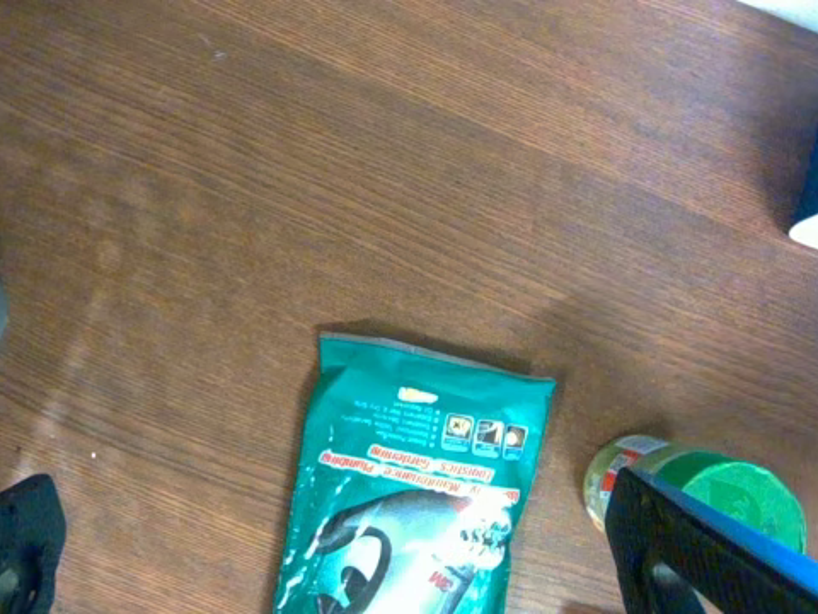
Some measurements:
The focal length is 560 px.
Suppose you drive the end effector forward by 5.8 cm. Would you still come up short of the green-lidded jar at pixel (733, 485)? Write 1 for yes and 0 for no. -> 1
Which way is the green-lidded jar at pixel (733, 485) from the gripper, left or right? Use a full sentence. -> To reach the green-lidded jar at pixel (733, 485), the hand has to go right.
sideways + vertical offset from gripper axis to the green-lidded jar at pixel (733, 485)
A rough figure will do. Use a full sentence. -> The alignment correction needed for the green-lidded jar at pixel (733, 485) in the tool frame is 0.19 m to the right and 0.12 m down.
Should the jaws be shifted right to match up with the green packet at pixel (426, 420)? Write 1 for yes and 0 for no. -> 1
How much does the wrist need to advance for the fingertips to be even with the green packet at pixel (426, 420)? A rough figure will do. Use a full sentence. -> Along the gripper's pointing direction, the green packet at pixel (426, 420) lies ahead of the fingertips by 0.18 m.
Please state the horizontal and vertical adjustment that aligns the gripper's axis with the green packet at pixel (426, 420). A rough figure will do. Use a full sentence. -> To center the green packet at pixel (426, 420) on the tool axis, the gripper moves 0.05 m to the right and 0.12 m down.
